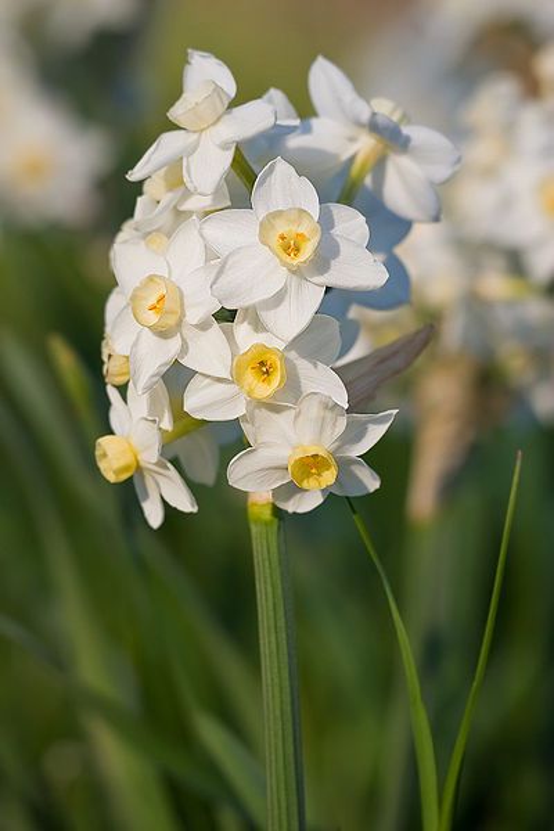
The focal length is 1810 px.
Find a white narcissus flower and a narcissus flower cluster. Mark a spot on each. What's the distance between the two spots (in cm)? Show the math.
White narcissus flower: at (288, 251), depth ≈ 35.6 cm
Narcissus flower cluster: at (258, 287), depth ≈ 35.1 cm
Offset across the image ≈ 1.0 cm
Depth offset = 35.6 - 35.1 = 0.5 cm
Distance = sqrt(offset across the image^2 + depth offset^2) = sqrt(1.0^2 + 0.5^2) = 1.1 cm
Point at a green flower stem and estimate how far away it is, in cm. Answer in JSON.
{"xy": [276, 669], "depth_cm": 36.5}
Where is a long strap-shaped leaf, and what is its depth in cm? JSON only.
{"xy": [413, 694], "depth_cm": 37.2}
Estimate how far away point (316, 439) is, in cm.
35.4
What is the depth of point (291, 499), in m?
0.36
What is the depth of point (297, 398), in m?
0.35
